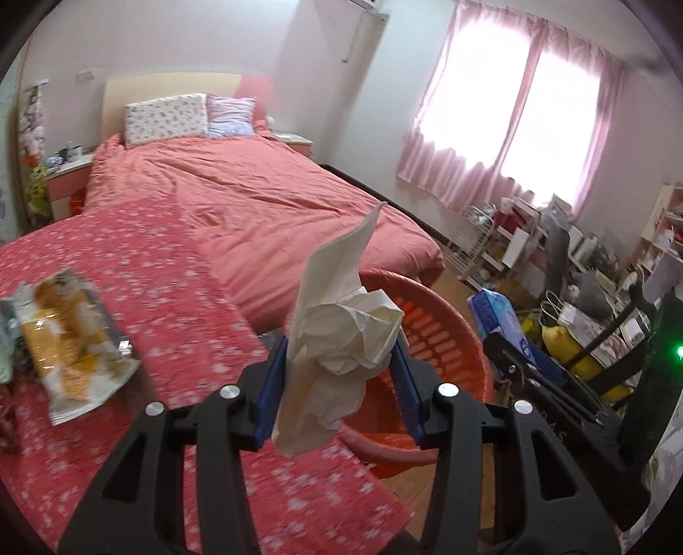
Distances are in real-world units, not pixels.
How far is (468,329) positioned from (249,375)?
0.340 metres

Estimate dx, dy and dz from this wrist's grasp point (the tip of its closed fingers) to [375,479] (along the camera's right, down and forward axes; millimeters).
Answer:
(27, 125, 33)

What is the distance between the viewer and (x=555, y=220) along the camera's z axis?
0.945 meters

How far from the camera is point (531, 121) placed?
4.588 ft

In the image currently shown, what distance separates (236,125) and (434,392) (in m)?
2.258

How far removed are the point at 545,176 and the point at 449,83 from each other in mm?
1208

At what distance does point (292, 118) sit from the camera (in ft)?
7.661

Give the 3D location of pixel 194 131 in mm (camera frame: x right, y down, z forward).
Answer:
(-1091, -1094, 1492)

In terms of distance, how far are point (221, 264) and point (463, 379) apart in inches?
24.26

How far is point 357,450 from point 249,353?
130 mm

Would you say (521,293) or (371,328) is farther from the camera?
(521,293)

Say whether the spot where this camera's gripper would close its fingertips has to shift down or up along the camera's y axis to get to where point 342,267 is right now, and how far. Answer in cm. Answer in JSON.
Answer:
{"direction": "up", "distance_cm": 4.0}

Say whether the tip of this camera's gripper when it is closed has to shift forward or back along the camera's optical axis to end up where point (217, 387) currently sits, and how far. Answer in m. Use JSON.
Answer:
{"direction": "forward", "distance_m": 0.055}

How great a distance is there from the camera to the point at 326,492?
147mm

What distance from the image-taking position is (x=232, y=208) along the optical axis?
90.0 cm

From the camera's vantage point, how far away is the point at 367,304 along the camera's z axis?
0.117m

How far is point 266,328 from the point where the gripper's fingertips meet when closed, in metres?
0.546

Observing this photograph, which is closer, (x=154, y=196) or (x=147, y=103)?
(x=154, y=196)

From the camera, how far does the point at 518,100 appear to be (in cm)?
137.0

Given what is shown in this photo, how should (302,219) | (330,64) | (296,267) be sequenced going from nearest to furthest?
(296,267) → (302,219) → (330,64)

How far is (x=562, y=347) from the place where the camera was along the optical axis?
71.6cm

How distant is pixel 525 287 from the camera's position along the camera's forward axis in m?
1.535

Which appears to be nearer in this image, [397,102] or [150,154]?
[150,154]

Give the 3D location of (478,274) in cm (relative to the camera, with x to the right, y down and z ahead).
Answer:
(108.8, -3.6, 188.5)

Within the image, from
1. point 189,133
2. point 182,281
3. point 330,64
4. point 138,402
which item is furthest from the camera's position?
point 330,64

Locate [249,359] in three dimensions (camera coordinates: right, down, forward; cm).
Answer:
(-8.2, 7.2, 21.8)

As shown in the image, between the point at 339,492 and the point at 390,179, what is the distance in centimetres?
277.1
